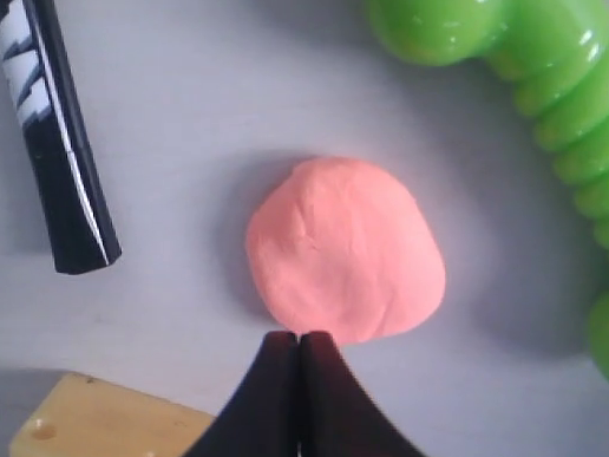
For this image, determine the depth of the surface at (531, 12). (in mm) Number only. 118
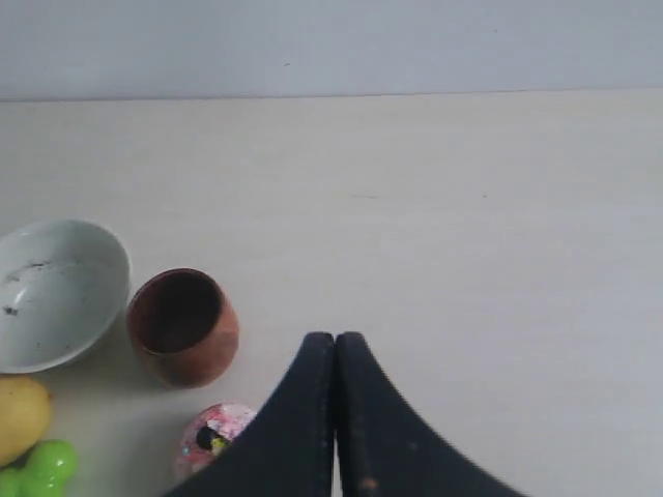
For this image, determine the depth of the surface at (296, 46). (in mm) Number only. 510
